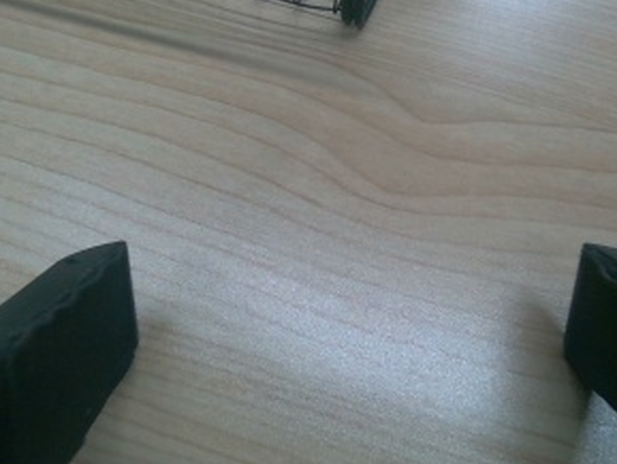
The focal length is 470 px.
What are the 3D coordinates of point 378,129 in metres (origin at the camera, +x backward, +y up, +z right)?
(-0.124, 0.027, 0.019)

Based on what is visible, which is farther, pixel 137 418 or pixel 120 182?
pixel 120 182

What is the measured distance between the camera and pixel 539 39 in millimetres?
138

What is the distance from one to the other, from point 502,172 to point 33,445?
112 millimetres

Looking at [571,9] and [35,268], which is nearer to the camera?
[35,268]

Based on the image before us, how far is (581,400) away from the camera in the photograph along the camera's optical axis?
0.094 m

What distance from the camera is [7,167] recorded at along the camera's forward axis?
0.118 meters

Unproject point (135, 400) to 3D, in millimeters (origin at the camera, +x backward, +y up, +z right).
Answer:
(-94, -34, -35)

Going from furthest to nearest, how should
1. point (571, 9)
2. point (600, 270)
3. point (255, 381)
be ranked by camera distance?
point (571, 9) > point (255, 381) > point (600, 270)

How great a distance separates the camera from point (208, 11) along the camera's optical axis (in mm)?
144

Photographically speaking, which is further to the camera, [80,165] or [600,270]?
[80,165]

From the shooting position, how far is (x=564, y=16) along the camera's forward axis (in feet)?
0.468

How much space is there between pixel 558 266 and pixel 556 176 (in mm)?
25

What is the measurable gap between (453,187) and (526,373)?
4.6 centimetres

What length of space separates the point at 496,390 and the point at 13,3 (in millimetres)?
176

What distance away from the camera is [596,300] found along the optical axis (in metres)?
0.076

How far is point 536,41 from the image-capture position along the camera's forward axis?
13.8 cm

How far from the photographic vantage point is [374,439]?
9.1 cm

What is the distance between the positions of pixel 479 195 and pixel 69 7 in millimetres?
136

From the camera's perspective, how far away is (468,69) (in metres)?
0.133

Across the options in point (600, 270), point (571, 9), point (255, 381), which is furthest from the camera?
point (571, 9)

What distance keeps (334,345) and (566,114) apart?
90mm

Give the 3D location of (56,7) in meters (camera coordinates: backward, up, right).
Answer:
(-0.145, 0.070, -0.079)
